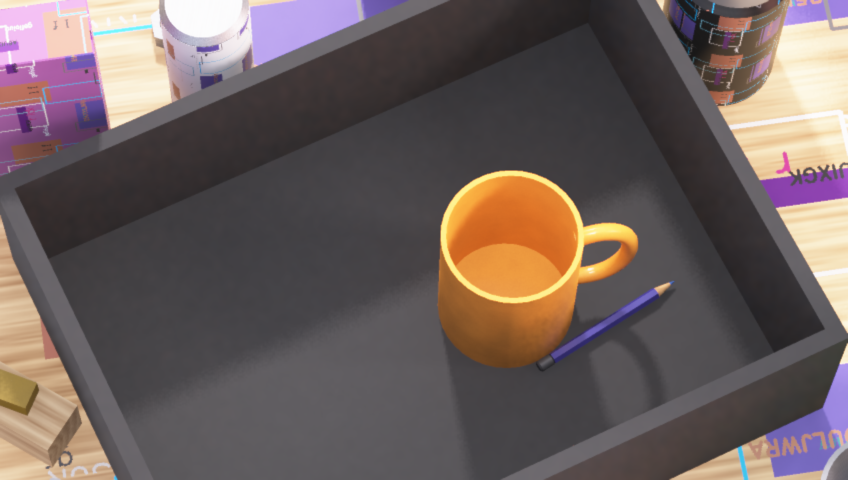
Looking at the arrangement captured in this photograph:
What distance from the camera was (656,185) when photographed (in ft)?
6.428

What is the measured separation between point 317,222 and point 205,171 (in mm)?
76

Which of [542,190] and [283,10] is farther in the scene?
[283,10]

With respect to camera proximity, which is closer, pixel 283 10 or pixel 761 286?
pixel 761 286

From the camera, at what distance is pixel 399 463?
6.194 ft

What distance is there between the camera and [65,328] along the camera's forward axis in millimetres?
1793

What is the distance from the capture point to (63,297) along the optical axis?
1.800 meters

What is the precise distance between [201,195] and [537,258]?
211 mm

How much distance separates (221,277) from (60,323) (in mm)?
162

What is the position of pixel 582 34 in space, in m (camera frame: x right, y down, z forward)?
(0.100, -0.129, 1.998)

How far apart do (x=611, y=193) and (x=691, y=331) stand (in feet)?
0.335

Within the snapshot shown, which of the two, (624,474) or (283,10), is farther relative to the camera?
(283,10)

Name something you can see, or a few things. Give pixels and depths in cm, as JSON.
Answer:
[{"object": "mug", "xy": [516, 259], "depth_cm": 193.5}]

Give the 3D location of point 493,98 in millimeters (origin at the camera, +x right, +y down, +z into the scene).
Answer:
(43, -88, 1981)

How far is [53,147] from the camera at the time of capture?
190.6cm

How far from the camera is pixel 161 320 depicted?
192.1 centimetres

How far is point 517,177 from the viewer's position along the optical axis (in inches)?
72.64

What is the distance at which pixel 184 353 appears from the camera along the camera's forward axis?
1913mm
